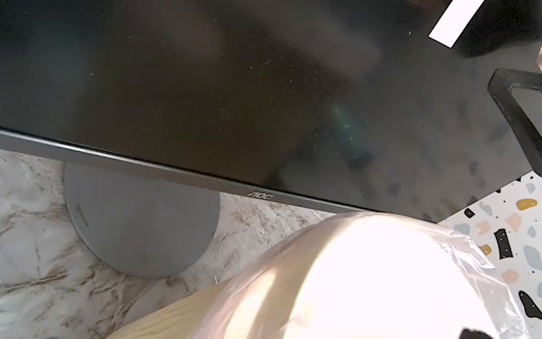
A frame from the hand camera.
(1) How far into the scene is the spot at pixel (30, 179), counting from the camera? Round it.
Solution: Roughly 15 inches from the viewpoint.
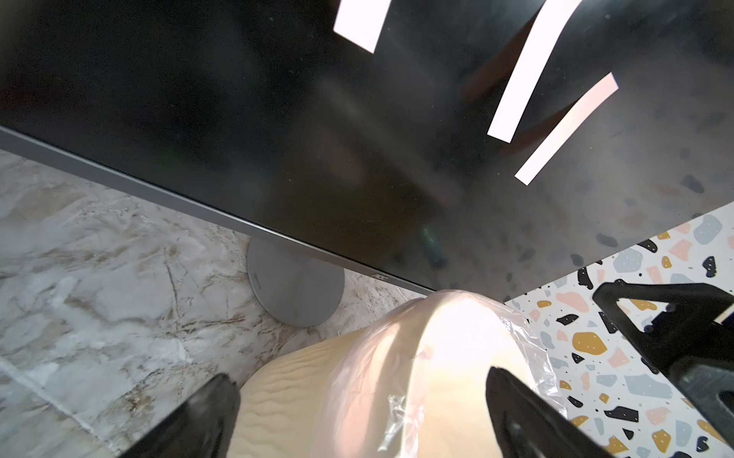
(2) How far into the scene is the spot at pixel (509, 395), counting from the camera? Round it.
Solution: Roughly 3 inches from the viewpoint.
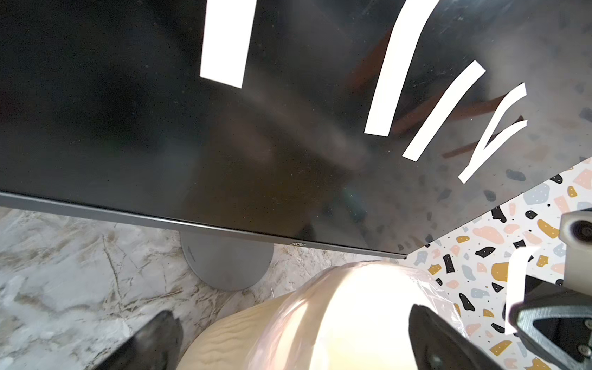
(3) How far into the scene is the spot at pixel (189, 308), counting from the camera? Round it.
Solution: Roughly 15 inches from the viewpoint.
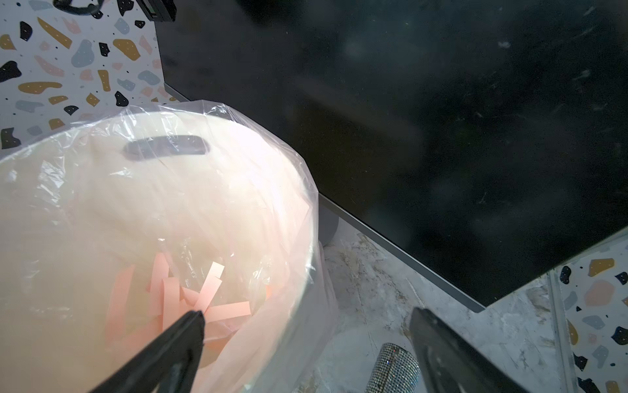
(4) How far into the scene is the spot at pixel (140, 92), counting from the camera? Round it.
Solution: Roughly 26 inches from the viewpoint.
